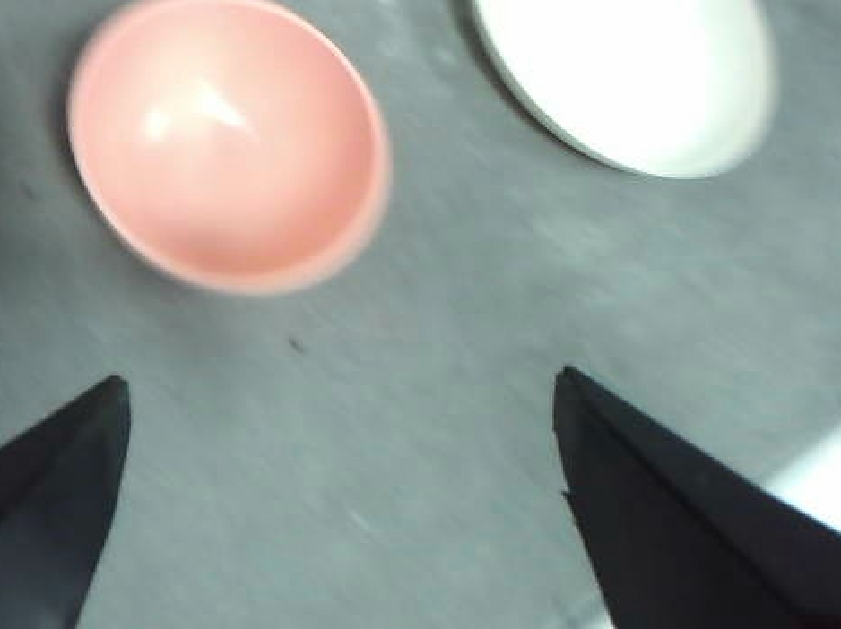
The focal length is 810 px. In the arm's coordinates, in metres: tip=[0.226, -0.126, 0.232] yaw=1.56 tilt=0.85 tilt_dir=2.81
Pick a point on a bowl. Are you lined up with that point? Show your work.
Bowl: pixel (230, 135)
Going straight down, the gripper lands at: (162, 509)
Gap right in the image: about 0.013 m
Gap up in the image: about 0.153 m
Image right, in the arm's axes = (cos(yaw), sin(yaw)) = (cos(1.56), sin(1.56)) = (0.011, 1.000)
Image up, in the arm's axes = (-sin(yaw), cos(yaw)) = (-1.000, 0.011)
Move = gap right * image right + gap up * image up = 0.013 * (0.011, 1.000) + 0.153 * (-1.000, 0.011) = (-0.153, 0.015) m
Target = tip + move = (0.226, -0.126) + (-0.153, 0.015) = (0.073, -0.111) m
Distance to move = sqrt((-0.153)^2 + 0.015^2) = 0.154 m
Lined up (within 0.02 m)? 0.154 >= 0.02, so no
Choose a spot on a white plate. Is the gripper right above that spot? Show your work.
White plate: pixel (621, 18)
Going straight down, the gripper lands at: (162, 509)
Gap right in the image: about 0.240 m
Gap up in the image: about 0.273 m
Image right, in the arm's axes = (cos(yaw), sin(yaw)) = (cos(1.56), sin(1.56)) = (0.011, 1.000)
Image up, in the arm's axes = (-sin(yaw), cos(yaw)) = (-1.000, 0.011)
Move = gap right * image right + gap up * image up = 0.240 * (0.011, 1.000) + 0.273 * (-1.000, 0.011) = (-0.270, 0.243) m
Target = tip + move = (0.226, -0.126) + (-0.270, 0.243) = (-0.044, 0.117) m
Distance to move = sqrt((-0.270)^2 + 0.243^2) = 0.363 m
Lined up (within 0.02 m)? 0.363 >= 0.02, so no
